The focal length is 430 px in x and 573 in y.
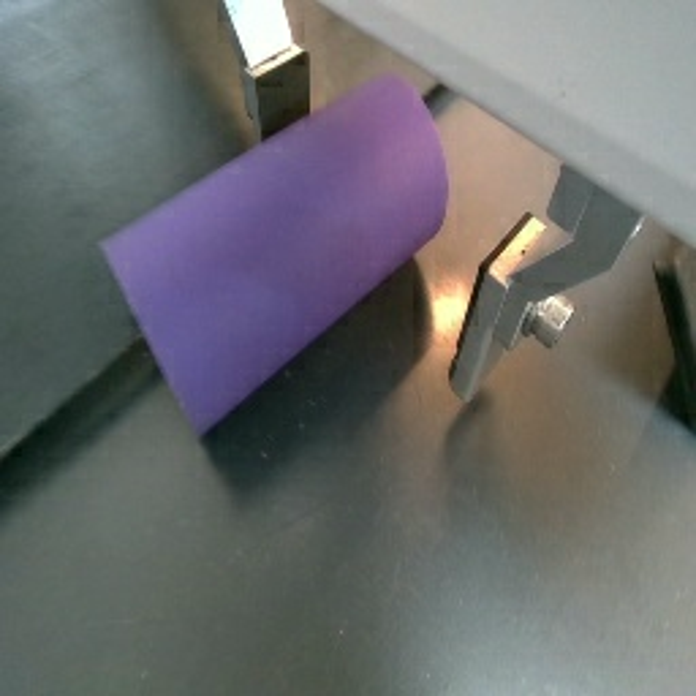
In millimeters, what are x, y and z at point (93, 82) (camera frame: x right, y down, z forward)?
(-84, -69, 144)

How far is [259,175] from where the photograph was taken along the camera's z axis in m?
0.120

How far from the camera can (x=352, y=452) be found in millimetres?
132

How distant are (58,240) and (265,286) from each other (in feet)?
0.248

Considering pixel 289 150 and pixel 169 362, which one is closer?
pixel 169 362

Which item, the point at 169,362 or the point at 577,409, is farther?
the point at 577,409

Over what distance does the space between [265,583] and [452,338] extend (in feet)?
0.284

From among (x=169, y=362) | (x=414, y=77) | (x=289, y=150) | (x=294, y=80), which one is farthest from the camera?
(x=414, y=77)

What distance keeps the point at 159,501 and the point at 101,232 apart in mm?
71

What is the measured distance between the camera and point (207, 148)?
0.161 meters

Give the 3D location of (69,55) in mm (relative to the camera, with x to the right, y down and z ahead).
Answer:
(-91, -74, 142)

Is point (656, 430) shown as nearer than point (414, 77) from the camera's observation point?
Yes

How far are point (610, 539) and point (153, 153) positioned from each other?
17.2 cm

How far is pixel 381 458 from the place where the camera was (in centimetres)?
13.1

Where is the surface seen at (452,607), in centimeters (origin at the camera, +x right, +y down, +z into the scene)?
(2.9, 5.0, 10.9)

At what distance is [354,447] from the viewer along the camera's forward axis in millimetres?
133

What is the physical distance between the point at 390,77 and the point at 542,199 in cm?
8.5

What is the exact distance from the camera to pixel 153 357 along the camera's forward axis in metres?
0.154

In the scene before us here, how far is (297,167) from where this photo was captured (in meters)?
0.123

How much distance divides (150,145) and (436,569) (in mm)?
142

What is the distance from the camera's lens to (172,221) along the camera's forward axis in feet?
0.361

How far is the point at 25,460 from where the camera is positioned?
136mm

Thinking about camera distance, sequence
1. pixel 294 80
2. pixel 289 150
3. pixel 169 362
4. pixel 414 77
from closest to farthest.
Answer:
1. pixel 169 362
2. pixel 289 150
3. pixel 294 80
4. pixel 414 77
